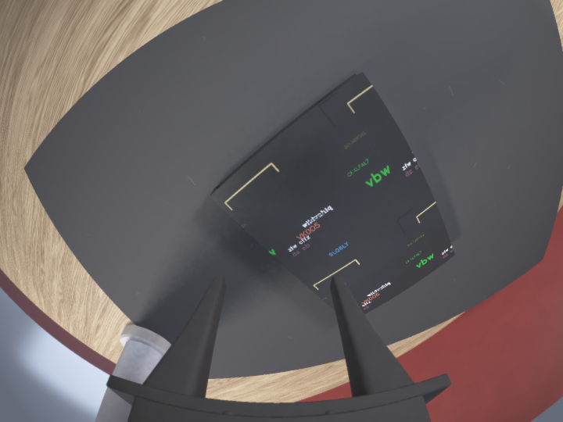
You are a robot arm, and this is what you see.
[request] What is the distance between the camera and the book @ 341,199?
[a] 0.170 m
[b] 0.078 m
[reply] a
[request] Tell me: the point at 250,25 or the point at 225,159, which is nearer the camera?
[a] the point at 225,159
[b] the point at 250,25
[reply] b
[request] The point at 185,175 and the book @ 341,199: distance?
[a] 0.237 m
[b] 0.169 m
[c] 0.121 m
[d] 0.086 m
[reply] c
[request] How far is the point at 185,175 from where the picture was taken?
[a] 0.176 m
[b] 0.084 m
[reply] a
